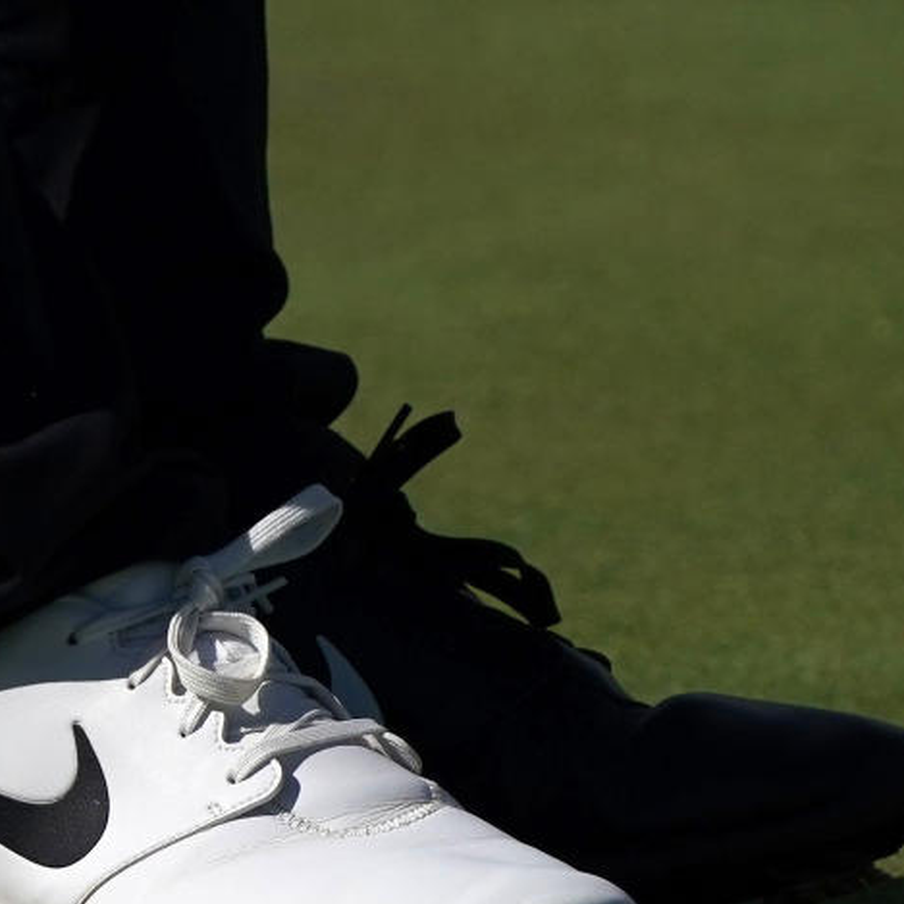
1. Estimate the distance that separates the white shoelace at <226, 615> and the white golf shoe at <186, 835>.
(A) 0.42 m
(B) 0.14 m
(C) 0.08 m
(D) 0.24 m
(C) 0.08 m
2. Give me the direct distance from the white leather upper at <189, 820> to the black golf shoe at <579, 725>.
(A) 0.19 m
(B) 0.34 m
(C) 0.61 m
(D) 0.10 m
(A) 0.19 m
